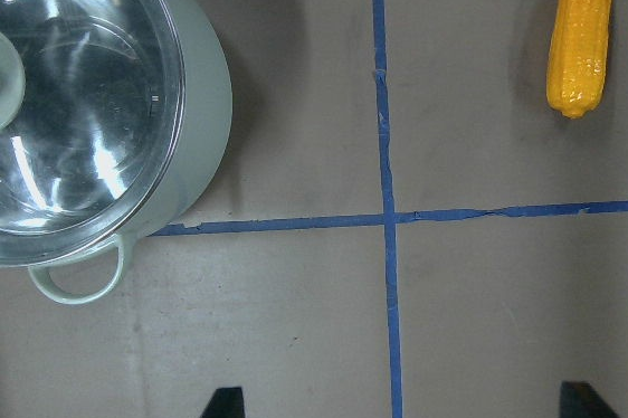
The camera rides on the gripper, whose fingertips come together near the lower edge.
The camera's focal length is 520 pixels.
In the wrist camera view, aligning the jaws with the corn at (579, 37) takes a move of 6.5 inches right and 6.8 inches up.
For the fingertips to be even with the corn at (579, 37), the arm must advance 10.8 inches.
